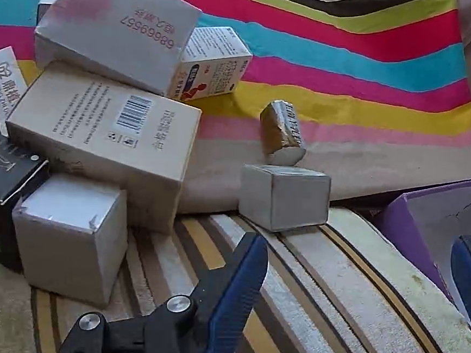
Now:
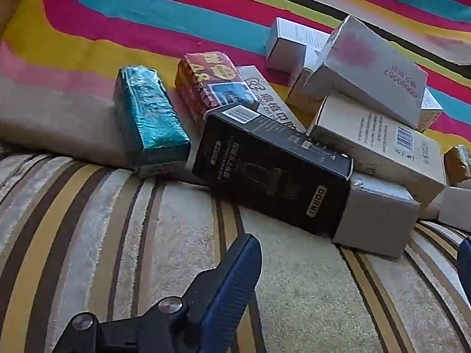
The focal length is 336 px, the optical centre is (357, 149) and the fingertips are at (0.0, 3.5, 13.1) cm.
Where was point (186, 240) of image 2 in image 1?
out of view
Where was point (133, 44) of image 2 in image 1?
out of view
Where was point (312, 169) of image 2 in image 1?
out of view
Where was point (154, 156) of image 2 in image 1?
out of view
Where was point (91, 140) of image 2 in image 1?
out of view
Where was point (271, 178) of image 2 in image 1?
out of view
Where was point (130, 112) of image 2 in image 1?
out of view
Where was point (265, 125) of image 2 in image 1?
out of view
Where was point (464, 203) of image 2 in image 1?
[259, 190]
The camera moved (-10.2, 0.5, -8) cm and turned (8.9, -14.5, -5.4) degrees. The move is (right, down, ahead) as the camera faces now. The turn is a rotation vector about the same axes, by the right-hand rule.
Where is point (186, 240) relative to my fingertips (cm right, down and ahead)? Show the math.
Match in image 1: out of view, so can't triangulate
Depth by eye: about 12.9 cm
Right of the camera: about -7.5 cm
Down from the camera: about 3.9 cm
From the fingertips = (right, down, depth) - fingertips = (-7.5, 3.9, 12.9) - (0.0, 3.5, 13.1) = (-7.5, 0.4, -0.2) cm
Is that point where the fingertips would close? no
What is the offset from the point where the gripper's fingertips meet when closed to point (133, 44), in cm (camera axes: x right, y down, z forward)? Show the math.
Match in image 1: out of view, so can't triangulate
Depth by eye: about 22.6 cm
Right of the camera: about -18.8 cm
Down from the camera: about -8.8 cm
From the fingertips = (right, down, depth) - fingertips = (-18.8, -8.8, 22.6) - (0.0, 3.5, 13.1) = (-18.8, -12.3, 9.5) cm
Is that point where the fingertips would close? no
